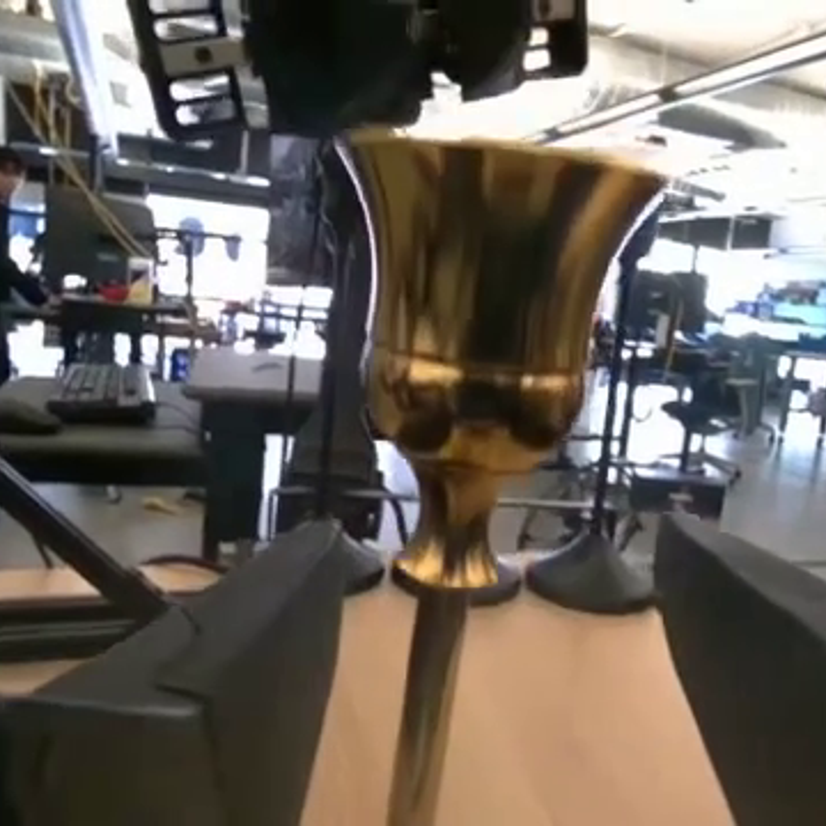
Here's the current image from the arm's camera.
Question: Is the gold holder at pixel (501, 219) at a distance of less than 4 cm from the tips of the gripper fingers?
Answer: No.

